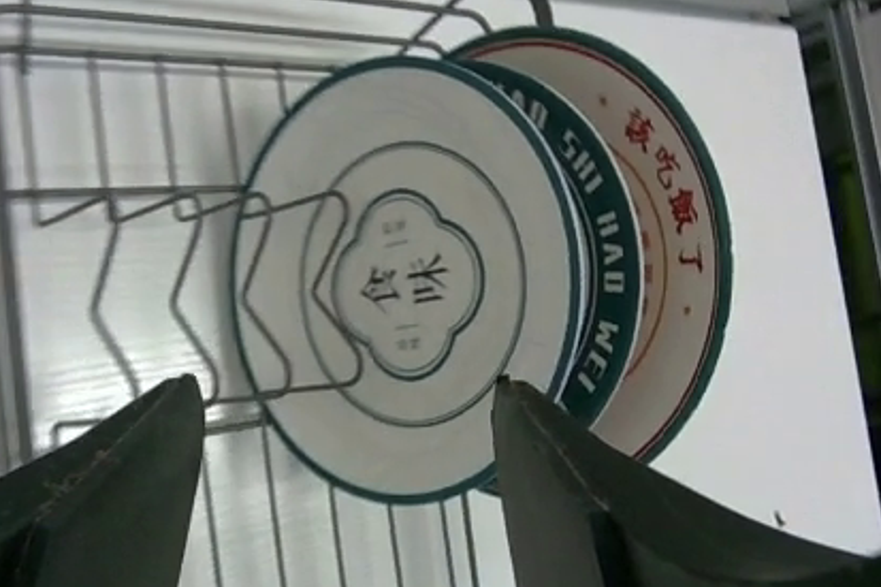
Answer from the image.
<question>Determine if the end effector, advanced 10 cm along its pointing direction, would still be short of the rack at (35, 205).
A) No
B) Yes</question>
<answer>B</answer>
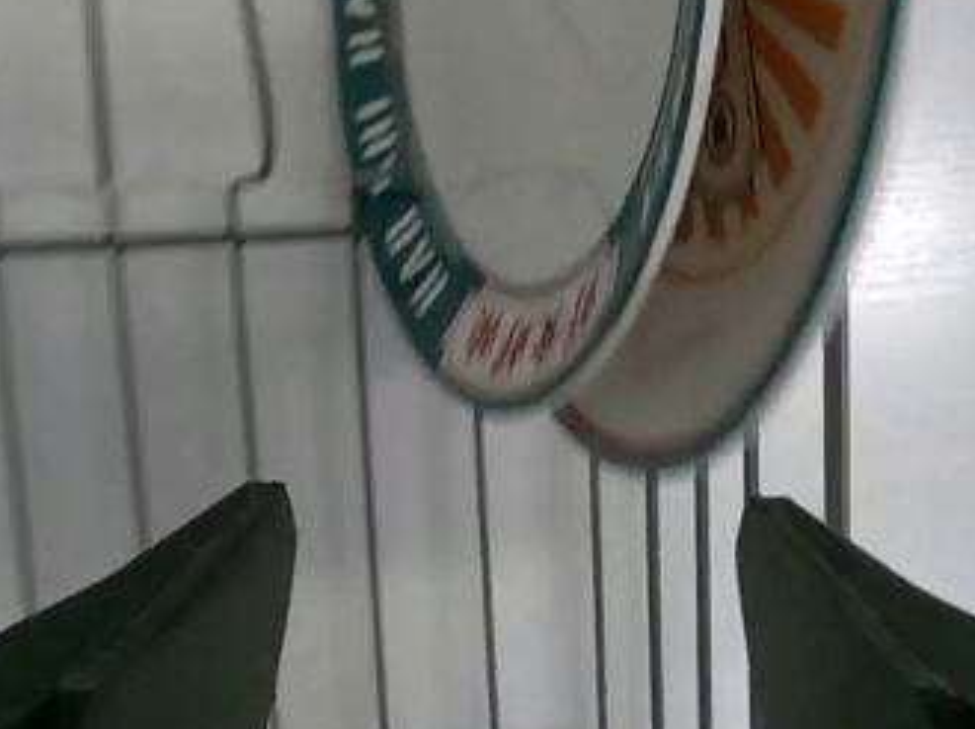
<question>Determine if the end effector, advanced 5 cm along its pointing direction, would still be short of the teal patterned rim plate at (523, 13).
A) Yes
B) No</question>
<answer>A</answer>
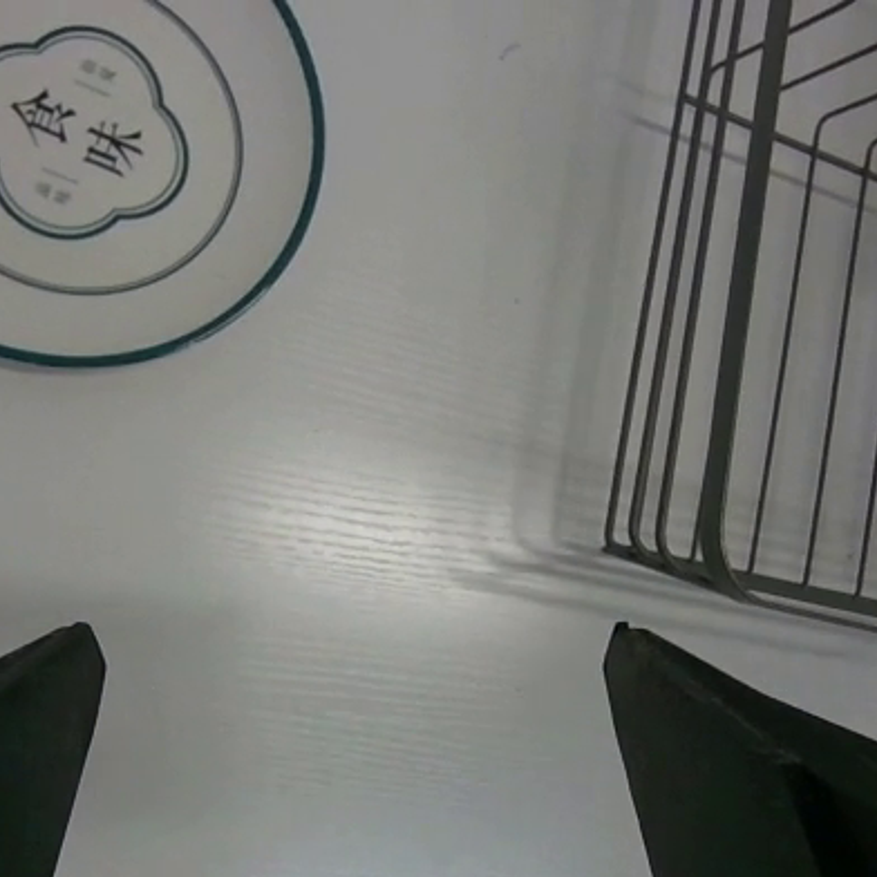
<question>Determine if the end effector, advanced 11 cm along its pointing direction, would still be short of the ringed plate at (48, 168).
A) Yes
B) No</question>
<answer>A</answer>
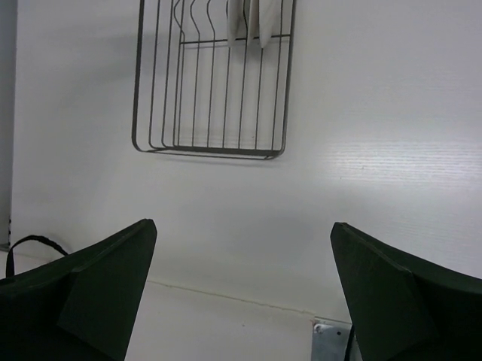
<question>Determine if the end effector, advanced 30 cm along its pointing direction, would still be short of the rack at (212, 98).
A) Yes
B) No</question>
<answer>A</answer>
